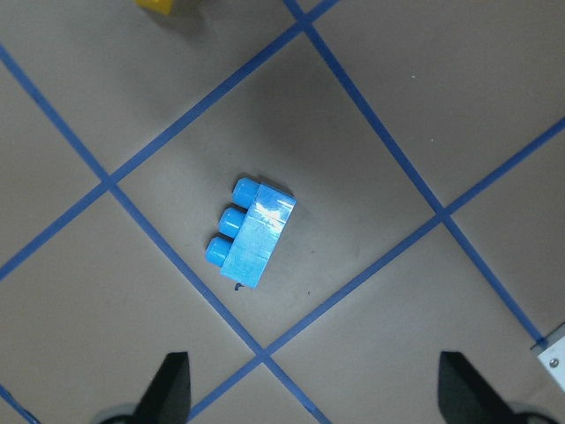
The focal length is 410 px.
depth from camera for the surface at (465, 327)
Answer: Depth: 441 mm.
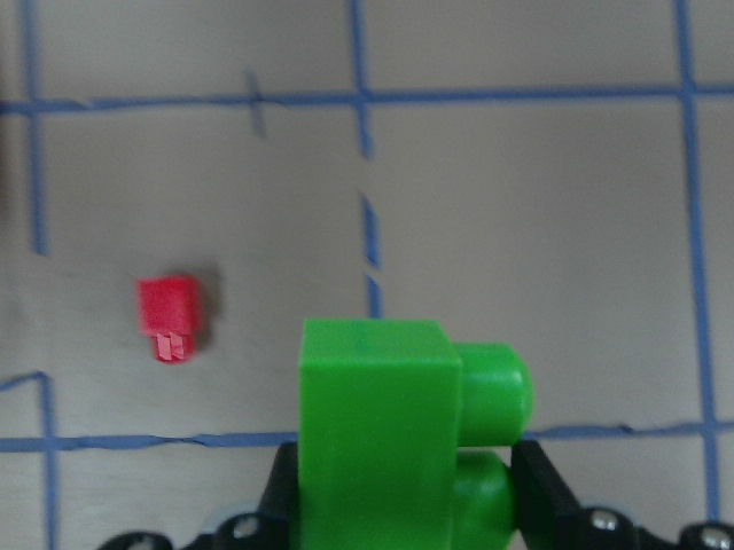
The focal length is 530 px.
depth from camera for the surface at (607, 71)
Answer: Depth: 383 mm.
